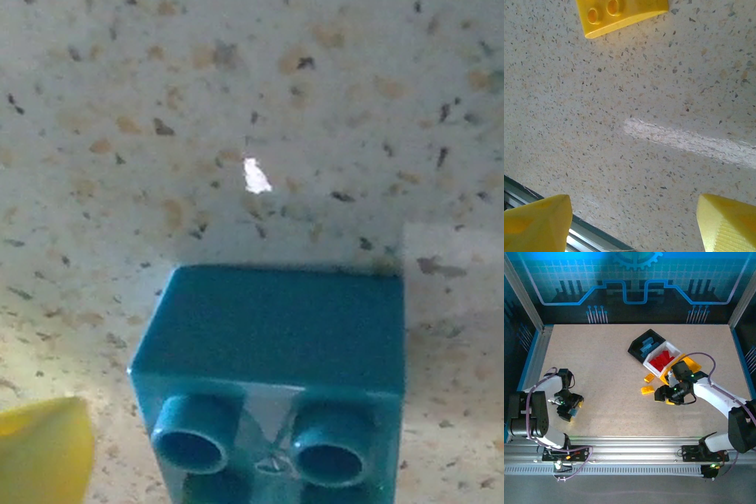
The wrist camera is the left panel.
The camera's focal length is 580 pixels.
In gripper coordinates, the vertical delta from the gripper's pointing axis to the blue lego at pixel (x=275, y=387) is 27 mm up.
Along the camera's viewing axis, the blue lego at pixel (x=275, y=387) is 64 mm out.
Taken left-right from the claw, the blue lego at pixel (x=275, y=387) is located 4 mm to the left.
